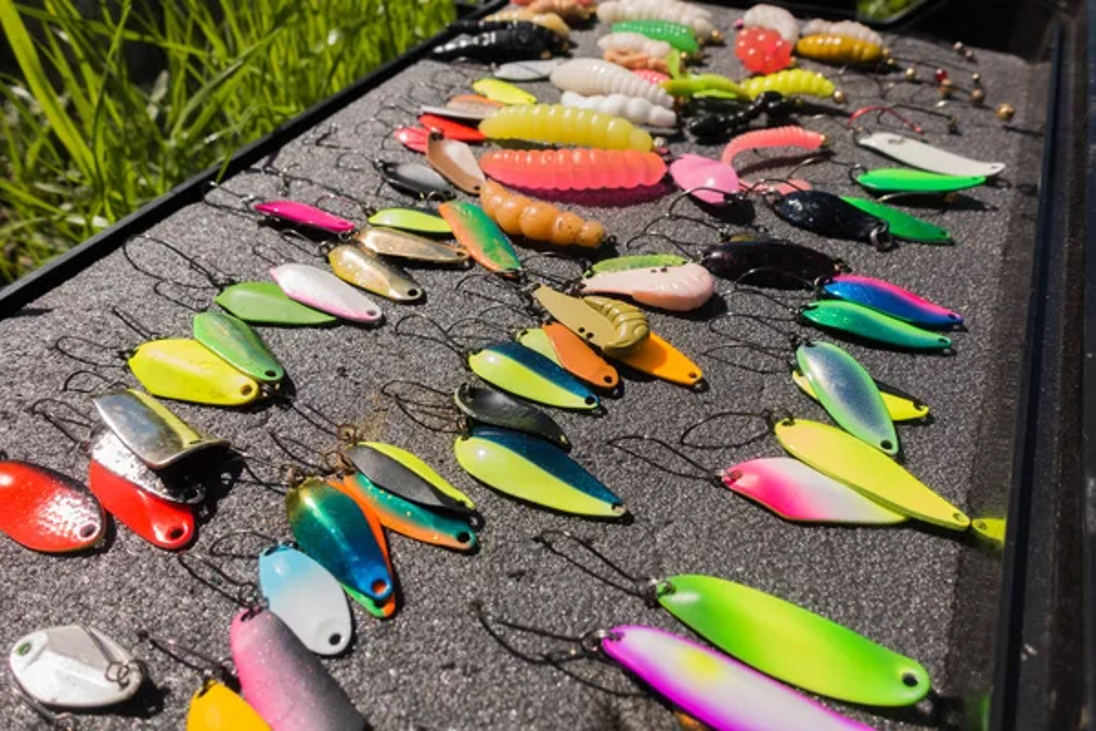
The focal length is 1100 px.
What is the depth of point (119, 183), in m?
0.247
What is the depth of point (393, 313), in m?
0.201
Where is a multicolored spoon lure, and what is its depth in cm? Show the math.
Position in the image: (866, 472)
Opposite edges: (777, 423), (969, 527)
Span in pixels = √((969 − 777)² + (527 − 423)²) = 218 px
Actual span ≈ 3.3 cm
Depth = focal length × actual span ÷ span in pixels = 1100 × 3.3 ÷ 218 = 16.7 cm
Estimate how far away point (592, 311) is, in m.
0.196
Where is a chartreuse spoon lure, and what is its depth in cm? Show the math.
Position in the image: (777, 633)
Opposite edges: (539, 538), (923, 695)
Span in pixels = √((923 − 539)² + (695 − 538)²) = 415 px
Actual span ≈ 5.5 cm
Depth = focal length × actual span ÷ span in pixels = 1100 × 5.5 ÷ 415 = 14.6 cm
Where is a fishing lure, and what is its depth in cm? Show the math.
Position in the image: (574, 169)
Opposite edges: (481, 165), (665, 170)
Span in pixels = √((665 − 481)² + (170 − 165)²) = 184 px
Actual span ≈ 3.9 cm
Depth = focal length × actual span ÷ span in pixels = 1100 × 3.9 ÷ 184 = 23.3 cm
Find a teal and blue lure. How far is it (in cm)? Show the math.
Position in the image: (338, 538)
Opposite edges: (296, 487), (388, 596)
Span in pixels = √((388 − 296)² + (596 − 487)²) = 143 px
Actual span ≈ 2.0 cm
Depth = focal length × actual span ÷ span in pixels = 1100 × 2.0 ÷ 143 = 15.4 cm
